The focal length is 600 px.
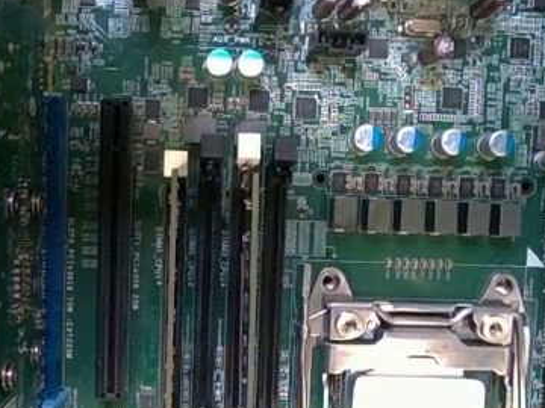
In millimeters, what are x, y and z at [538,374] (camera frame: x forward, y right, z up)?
(200, 86, -56)

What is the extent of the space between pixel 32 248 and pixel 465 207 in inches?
5.08

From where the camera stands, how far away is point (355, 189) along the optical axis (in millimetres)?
191

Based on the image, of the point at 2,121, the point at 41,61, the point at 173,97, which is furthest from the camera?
the point at 173,97

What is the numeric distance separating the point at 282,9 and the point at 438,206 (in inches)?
2.95

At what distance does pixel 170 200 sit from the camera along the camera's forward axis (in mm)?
174

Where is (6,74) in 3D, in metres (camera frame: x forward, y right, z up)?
(0.132, -0.060, 0.030)

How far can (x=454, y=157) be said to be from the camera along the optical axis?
7.73 inches

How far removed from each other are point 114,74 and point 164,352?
8.7 cm

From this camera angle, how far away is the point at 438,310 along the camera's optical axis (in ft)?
0.628

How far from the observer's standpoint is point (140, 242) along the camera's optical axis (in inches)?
7.13

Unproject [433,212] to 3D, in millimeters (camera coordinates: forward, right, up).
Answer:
(190, 49, -3)

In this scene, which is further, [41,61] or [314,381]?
[314,381]

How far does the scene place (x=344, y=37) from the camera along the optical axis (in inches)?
7.24

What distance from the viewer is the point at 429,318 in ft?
0.628

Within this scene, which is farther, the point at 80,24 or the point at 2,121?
the point at 80,24

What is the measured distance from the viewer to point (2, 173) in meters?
0.128

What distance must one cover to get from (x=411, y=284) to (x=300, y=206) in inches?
1.70

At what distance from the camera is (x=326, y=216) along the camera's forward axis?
0.190 m

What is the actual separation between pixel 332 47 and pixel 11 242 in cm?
10.7

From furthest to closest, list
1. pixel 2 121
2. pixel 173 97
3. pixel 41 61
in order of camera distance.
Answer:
pixel 173 97, pixel 41 61, pixel 2 121

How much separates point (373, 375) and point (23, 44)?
5.38 inches

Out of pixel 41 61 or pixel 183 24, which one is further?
pixel 183 24
